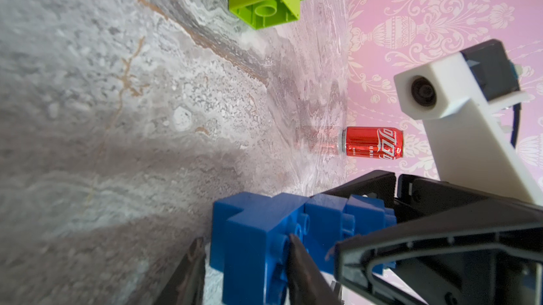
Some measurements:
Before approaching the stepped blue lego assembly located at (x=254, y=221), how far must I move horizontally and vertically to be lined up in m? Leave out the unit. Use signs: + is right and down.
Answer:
(0.003, -0.013)
